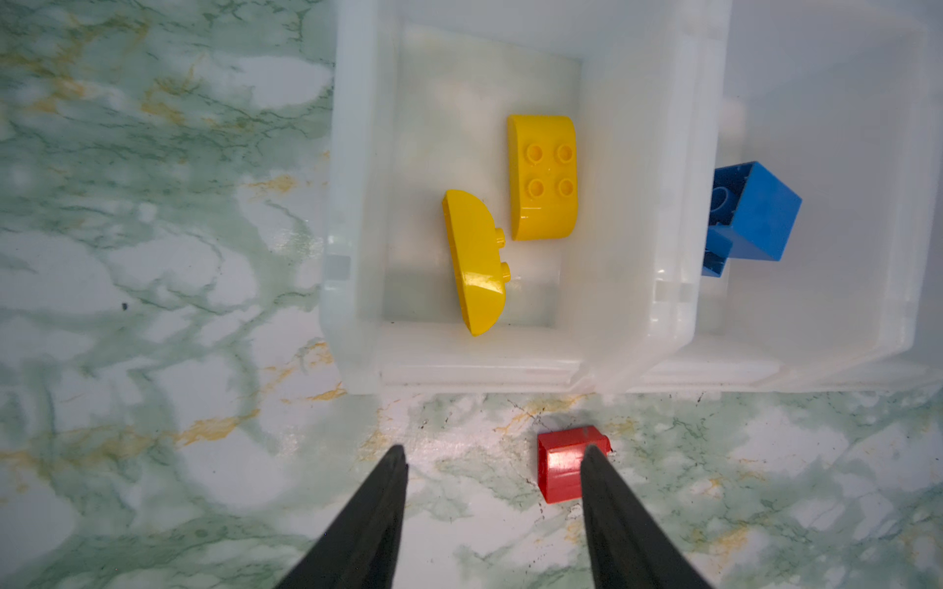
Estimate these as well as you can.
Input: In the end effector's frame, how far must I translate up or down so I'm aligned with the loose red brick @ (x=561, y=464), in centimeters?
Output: 9.1 centimeters down
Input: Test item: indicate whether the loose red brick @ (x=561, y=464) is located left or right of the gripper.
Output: right
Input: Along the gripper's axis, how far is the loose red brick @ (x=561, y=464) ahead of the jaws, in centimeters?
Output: 6.3 centimeters
